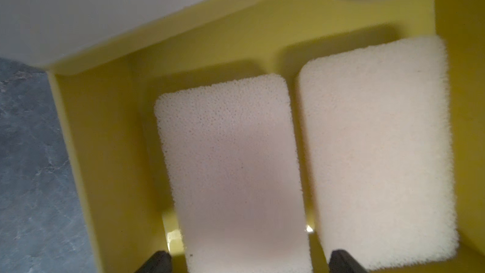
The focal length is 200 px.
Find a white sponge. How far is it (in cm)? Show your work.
Location: (375, 92)
Edge pixels: (369, 47), (394, 266)
Size in the image = √((394 - 369)² + (266 - 47)²) = 220 px
Physical size ≈ 11.1 cm
Distance from the camera = focal length · physical size / size in the image = 200 · 11.1 / 220 = 10.1 cm
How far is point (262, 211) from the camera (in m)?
0.110
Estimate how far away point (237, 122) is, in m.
0.106
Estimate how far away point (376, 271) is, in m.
0.129
